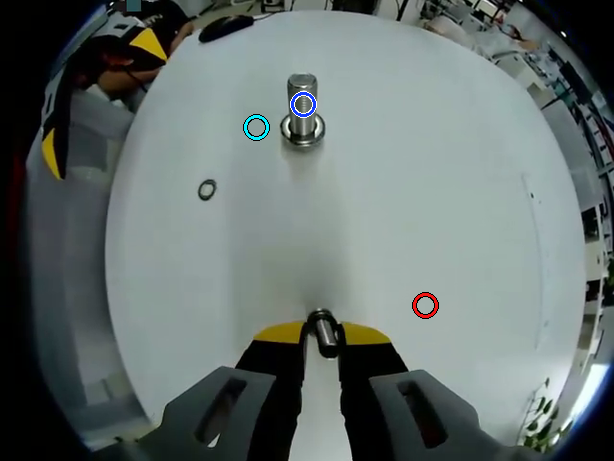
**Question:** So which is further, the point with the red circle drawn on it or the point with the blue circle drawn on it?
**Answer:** the point with the red circle drawn on it

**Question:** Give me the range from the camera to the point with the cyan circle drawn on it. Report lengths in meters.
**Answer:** 0.165 metres

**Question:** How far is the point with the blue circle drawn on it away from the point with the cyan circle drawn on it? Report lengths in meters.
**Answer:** 0.072 metres

